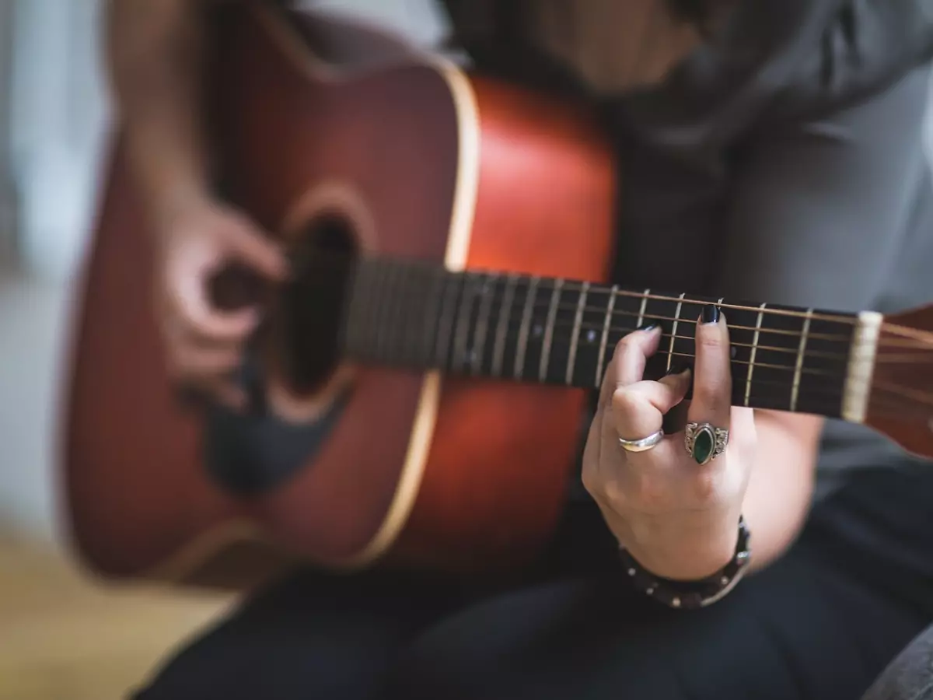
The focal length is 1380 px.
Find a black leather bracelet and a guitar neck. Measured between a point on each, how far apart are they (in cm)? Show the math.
Black leather bracelet: pixel (692, 587), depth ≈ 63.7 cm
Guitar neck: pixel (592, 334), depth ≈ 61.4 cm
Difference in the image plane ≈ 12.6 cm
Depth difference = 63.7 - 61.4 = 2.3 cm
Distance = sqrt(difference in the image plane^2 + depth difference^2) = sqrt(12.6^2 + 2.3^2) = 12.8 cm
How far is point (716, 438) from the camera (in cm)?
55.0
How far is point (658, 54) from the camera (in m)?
0.722
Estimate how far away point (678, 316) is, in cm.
56.1
